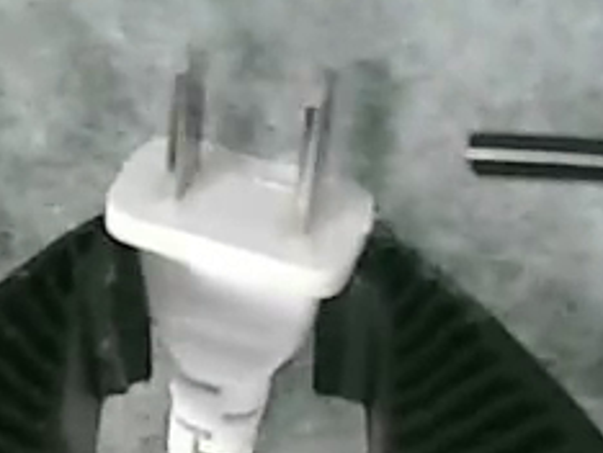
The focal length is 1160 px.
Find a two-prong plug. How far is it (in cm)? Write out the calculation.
Location: (233, 220)
Edge pixels: (109, 194), (317, 307)
Apparent size = √((317 - 109)² + (307 - 194)²) = 237 px
Actual size ≈ 2.3 cm
Depth = focal length · actual size / apparent size = 1160 · 2.3 / 237 = 11.3 cm
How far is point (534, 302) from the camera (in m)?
0.113
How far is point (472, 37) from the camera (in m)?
0.103
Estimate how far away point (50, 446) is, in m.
0.090
